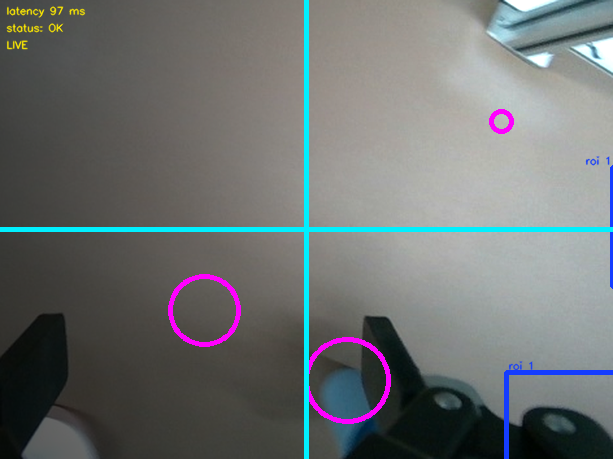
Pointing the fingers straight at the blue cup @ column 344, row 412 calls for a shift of 10 centimetres right and 20 centimetres down.
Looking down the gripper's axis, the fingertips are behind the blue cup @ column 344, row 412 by 28 centimetres.
